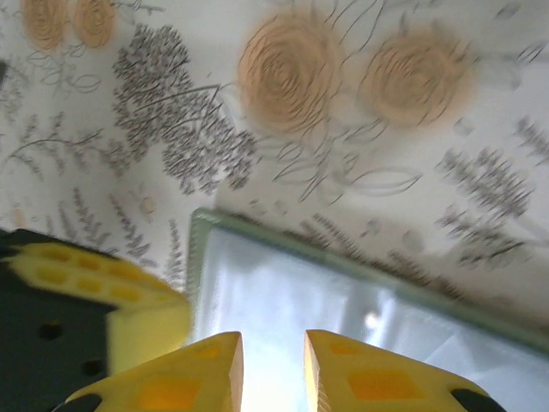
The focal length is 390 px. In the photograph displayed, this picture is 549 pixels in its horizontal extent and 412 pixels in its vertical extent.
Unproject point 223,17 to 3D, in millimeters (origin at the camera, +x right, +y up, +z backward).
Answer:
(-19, 69, -141)

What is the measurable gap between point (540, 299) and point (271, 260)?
0.082 m

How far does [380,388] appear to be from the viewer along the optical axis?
0.238 ft

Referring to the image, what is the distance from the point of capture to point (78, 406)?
2.37 inches

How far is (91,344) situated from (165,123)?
0.092 m

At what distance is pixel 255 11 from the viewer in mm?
134

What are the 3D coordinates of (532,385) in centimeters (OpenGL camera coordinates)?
(7.0, -4.8, -10.5)

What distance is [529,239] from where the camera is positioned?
10.5 cm

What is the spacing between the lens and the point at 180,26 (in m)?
0.151

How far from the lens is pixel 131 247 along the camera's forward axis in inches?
7.61

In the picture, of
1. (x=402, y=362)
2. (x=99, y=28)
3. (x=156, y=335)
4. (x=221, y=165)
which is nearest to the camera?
(x=402, y=362)

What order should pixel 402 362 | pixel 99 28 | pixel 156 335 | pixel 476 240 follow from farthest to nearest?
pixel 99 28 → pixel 156 335 → pixel 476 240 → pixel 402 362

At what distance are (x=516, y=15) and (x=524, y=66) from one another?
0.042 ft

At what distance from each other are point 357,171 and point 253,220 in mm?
46

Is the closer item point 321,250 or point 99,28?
point 321,250

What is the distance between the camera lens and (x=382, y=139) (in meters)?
0.120

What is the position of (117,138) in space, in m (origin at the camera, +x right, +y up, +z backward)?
(-0.075, 0.032, -0.183)

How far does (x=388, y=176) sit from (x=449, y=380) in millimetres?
68

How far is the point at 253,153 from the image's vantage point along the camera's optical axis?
146mm

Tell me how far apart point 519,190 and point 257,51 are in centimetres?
9.4

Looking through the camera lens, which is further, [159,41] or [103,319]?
[159,41]

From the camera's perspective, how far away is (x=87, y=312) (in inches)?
4.45

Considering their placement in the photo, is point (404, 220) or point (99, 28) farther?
point (99, 28)
